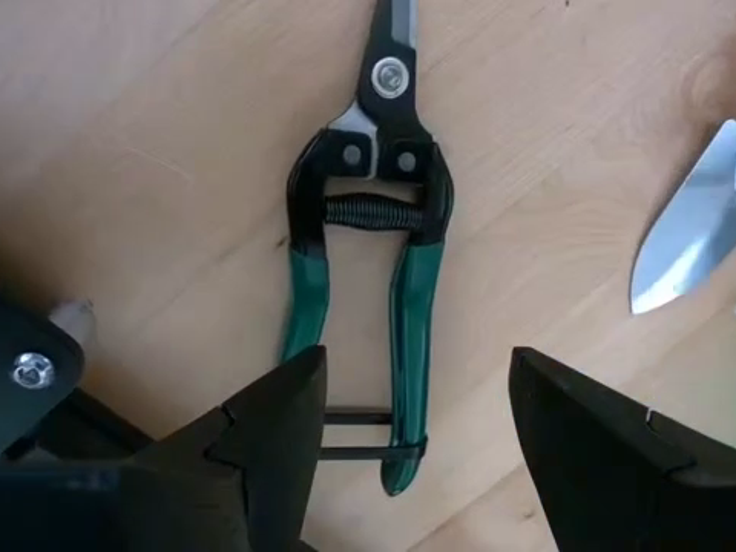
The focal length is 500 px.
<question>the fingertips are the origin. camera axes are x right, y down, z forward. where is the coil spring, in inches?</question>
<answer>(-0.4, -1.5, 1.1)</answer>
